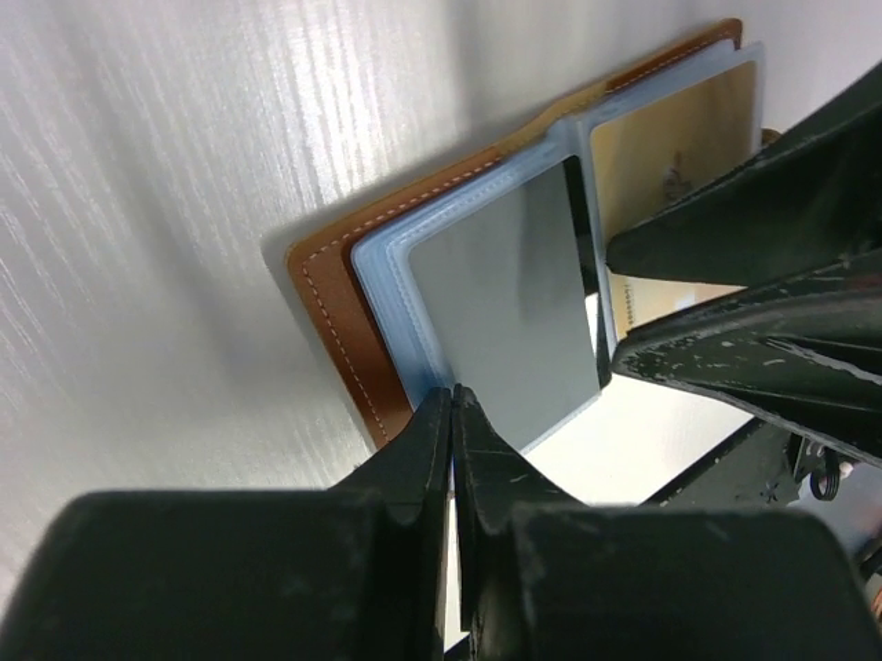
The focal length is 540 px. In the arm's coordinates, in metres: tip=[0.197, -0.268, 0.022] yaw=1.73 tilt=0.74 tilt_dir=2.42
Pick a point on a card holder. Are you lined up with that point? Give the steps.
Card holder: pixel (320, 267)
Going straight down, the gripper lands at: (432, 386)
Offset right in the image ≈ -0.032 m
Offset up in the image ≈ 0.043 m
Image right, in the arm's axes = (cos(yaw), sin(yaw)) = (cos(1.73), sin(1.73)) = (-0.159, 0.987)
Image up, in the arm's axes = (-sin(yaw), cos(yaw)) = (-0.987, -0.159)
Move = offset right * image right + offset up * image up = -0.032 * (-0.159, 0.987) + 0.043 * (-0.987, -0.159) = (-0.037, -0.038) m
New position = tip + move = (0.197, -0.268) + (-0.037, -0.038) = (0.160, -0.306) m
Length of the move = sqrt((-0.037)^2 + (-0.038)^2) = 0.053 m
Lined up (within 0.02 m)? 0.053 >= 0.02, so no
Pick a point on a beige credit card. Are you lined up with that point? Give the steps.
Beige credit card: pixel (663, 150)
Going straight down, the gripper lands at: (432, 386)
Offset right in the image ≈ 0.071 m
Offset up in the image ≈ 0.063 m
Image right, in the arm's axes = (cos(yaw), sin(yaw)) = (cos(1.73), sin(1.73)) = (-0.159, 0.987)
Image up, in the arm's axes = (-sin(yaw), cos(yaw)) = (-0.987, -0.159)
Move = offset right * image right + offset up * image up = 0.071 * (-0.159, 0.987) + 0.063 * (-0.987, -0.159) = (-0.073, 0.060) m
New position = tip + move = (0.197, -0.268) + (-0.073, 0.060) = (0.124, -0.208) m
Length of the move = sqrt((-0.073)^2 + 0.060^2) = 0.094 m
Lined up (within 0.02 m)? 0.094 >= 0.02, so no
